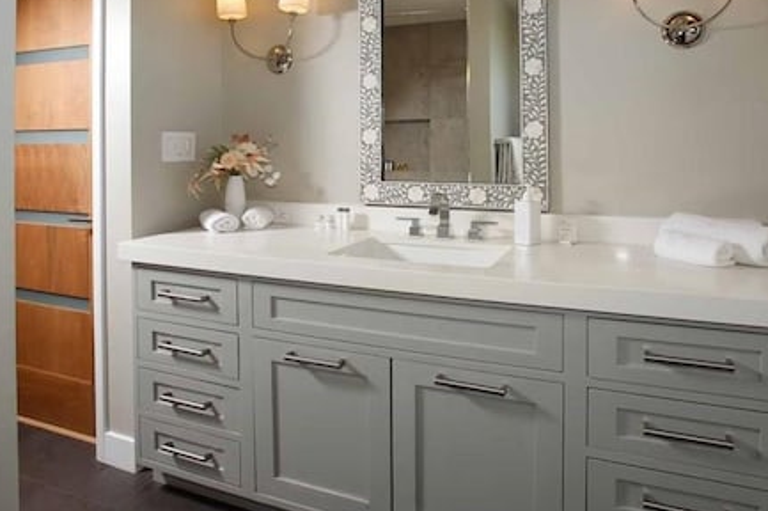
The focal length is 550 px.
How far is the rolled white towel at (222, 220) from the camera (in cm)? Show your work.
Opposite edges: (199, 220), (240, 221)
Real size: about 16.2 cm
Size in pixels = sqrt((240 - 199)^2 + (221 - 220)^2) = 41 px
Depth = focal length * real size / size in pixels = 550 * 16.2 / 41 = 217.3 cm
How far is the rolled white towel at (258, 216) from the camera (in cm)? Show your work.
Opposite edges: (240, 218), (275, 218)
Real size: about 14.0 cm
Size in pixels = 275 - 240 = 35 px
Depth = focal length * real size / size in pixels = 550 * 14.0 / 35 = 220.0 cm
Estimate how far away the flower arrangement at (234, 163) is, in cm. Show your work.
Opposite edges: (189, 183), (280, 172)
Real size: about 38.4 cm
Size in pixels = sqrt((280 - 189)^2 + (183 - 172)^2) = 92 px
Depth = focal length * real size / size in pixels = 550 * 38.4 / 92 = 229.6 cm
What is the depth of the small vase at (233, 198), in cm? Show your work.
Opposite edges: (236, 174), (236, 217)
Real size: about 17.9 cm
Size in pixels = 217 - 174 = 43 px
Depth = focal length * real size / size in pixels = 550 * 17.9 / 43 = 229.0 cm
